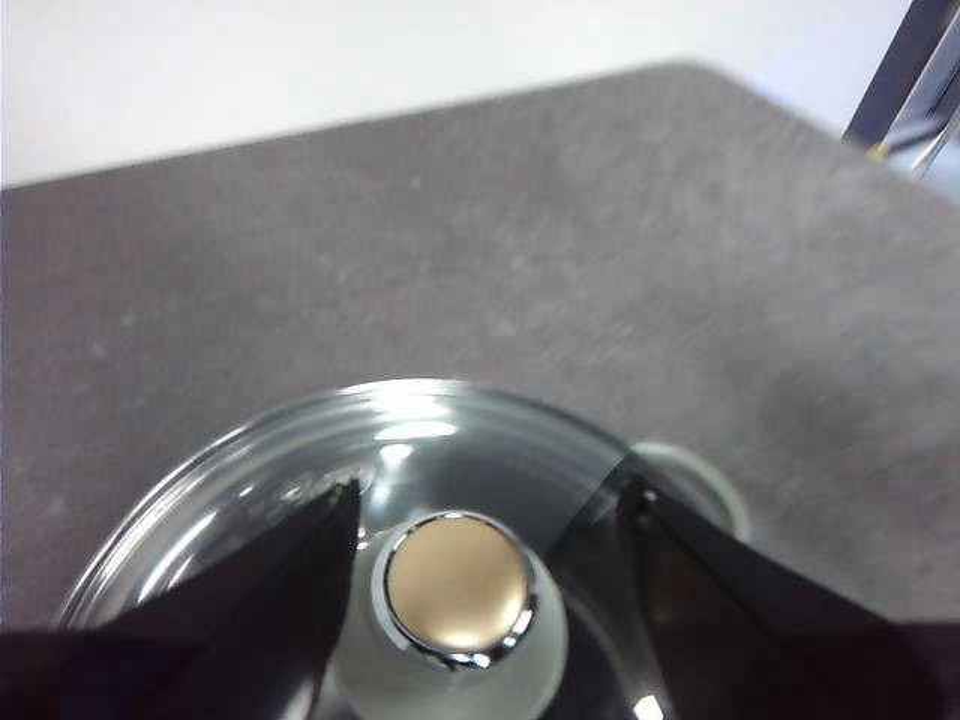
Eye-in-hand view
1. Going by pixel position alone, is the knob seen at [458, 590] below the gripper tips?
Yes
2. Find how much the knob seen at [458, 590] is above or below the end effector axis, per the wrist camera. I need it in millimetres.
Down: 53 mm
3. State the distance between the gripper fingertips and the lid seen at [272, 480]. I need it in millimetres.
Around 168 mm
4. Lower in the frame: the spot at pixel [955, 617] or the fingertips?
The spot at pixel [955, 617]
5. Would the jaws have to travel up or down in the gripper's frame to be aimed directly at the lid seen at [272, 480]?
Down
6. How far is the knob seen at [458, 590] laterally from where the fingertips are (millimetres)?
Left: 9 mm
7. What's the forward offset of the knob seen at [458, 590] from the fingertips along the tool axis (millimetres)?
Around 38 mm
